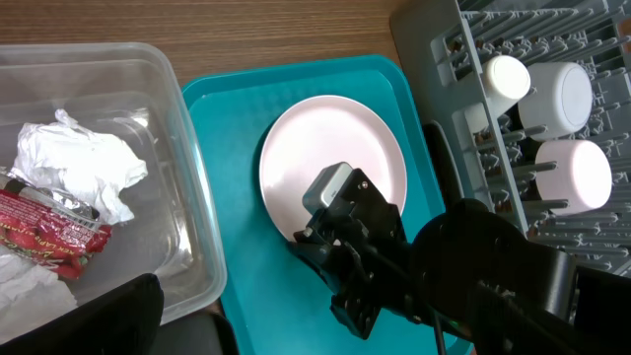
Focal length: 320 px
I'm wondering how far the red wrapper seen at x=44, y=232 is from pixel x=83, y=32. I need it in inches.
7.4 inches or so.
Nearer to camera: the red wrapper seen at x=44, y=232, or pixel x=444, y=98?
The red wrapper seen at x=44, y=232 is closest.
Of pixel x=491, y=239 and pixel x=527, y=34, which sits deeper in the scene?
Looks like pixel x=527, y=34.
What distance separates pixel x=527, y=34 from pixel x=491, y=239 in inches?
I get 18.4 inches.
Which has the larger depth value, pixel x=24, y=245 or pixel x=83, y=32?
That would be pixel x=83, y=32.
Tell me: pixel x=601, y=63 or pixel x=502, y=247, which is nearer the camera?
That would be pixel x=502, y=247.
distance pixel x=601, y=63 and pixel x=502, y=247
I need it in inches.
Roughly 23.0 inches.
